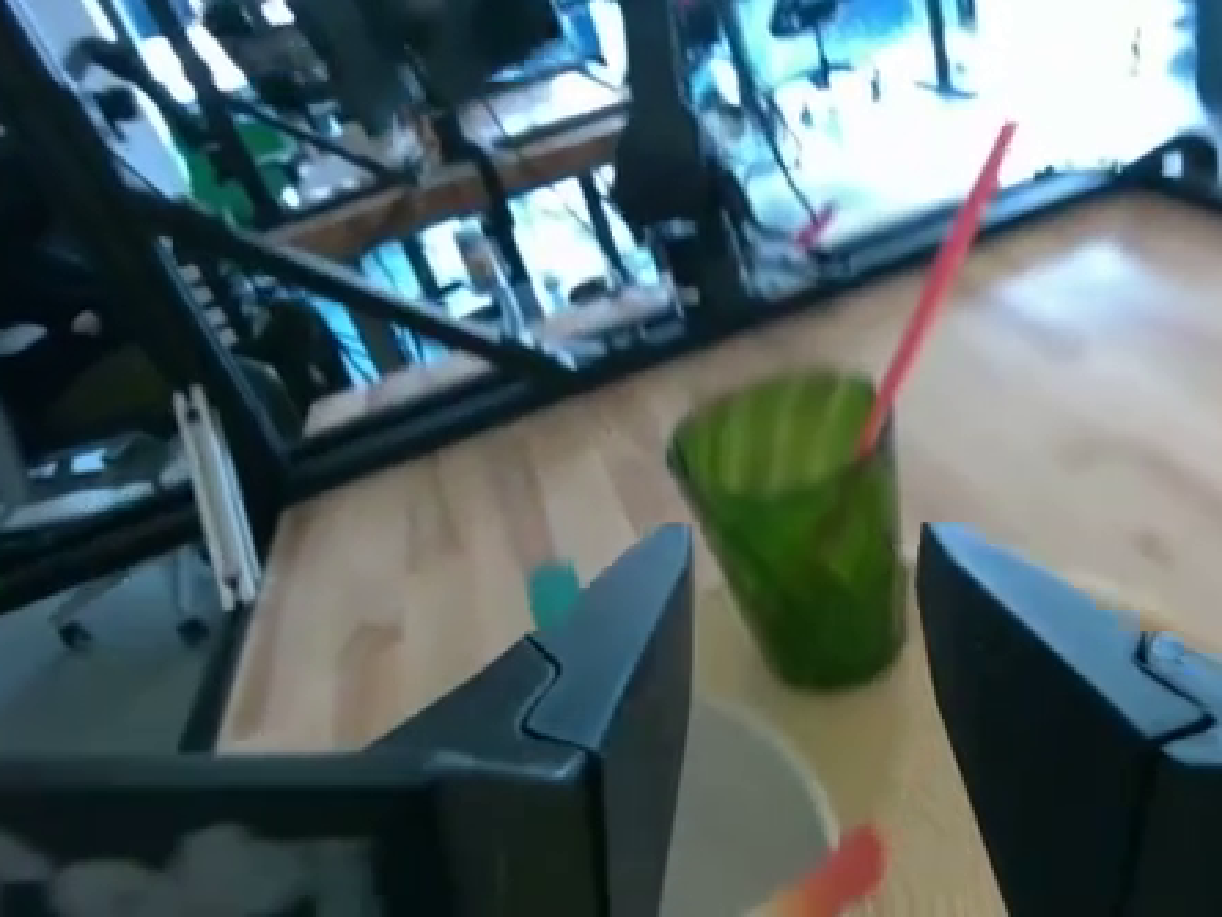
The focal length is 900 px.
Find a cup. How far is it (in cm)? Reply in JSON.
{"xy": [789, 501], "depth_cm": 30.9}
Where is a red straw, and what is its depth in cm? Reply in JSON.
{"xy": [967, 221], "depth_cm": 23.2}
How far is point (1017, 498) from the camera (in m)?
0.45
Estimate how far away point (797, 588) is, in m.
0.33
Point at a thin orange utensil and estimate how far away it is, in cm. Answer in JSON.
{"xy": [844, 877], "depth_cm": 24.3}
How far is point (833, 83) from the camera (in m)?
4.40
